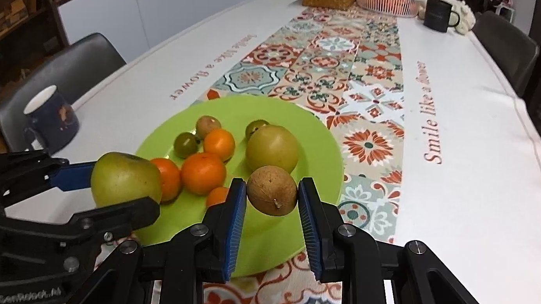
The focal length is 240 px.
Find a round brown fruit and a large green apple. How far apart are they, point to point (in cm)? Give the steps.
Round brown fruit: pixel (271, 188), depth: about 11.6 cm
Large green apple: pixel (120, 178), depth: about 11.7 cm
Difference across the image: about 8.8 cm
Depth difference = 11.7 - 11.6 = 0.1 cm
Total distance = sqrt(difference across the image^2 + depth difference^2) = sqrt(8.8^2 + 0.1^2) = 8.8 cm
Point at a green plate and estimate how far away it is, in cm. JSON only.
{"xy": [271, 239], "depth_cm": 16.7}
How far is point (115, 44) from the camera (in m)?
0.872
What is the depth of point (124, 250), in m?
0.062
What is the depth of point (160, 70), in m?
0.444
